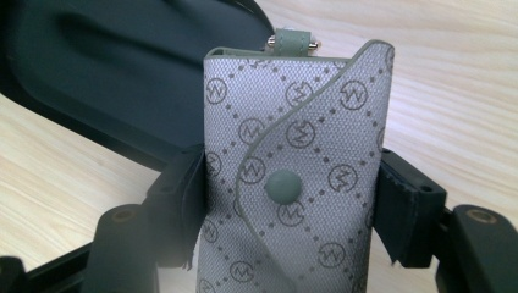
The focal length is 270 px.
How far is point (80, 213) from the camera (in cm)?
25.2
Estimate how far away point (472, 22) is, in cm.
18.7
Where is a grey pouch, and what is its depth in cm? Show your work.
Pixel: (293, 177)
Edges: (207, 160), (378, 165)
Size in the image = sqrt((378 - 207)**2 + (165 - 160)**2) = 171 px
Real size ~ 5.2 cm
Distance = focal length * real size / size in the image = 270 * 5.2 / 171 = 8.2 cm
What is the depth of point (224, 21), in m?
0.219
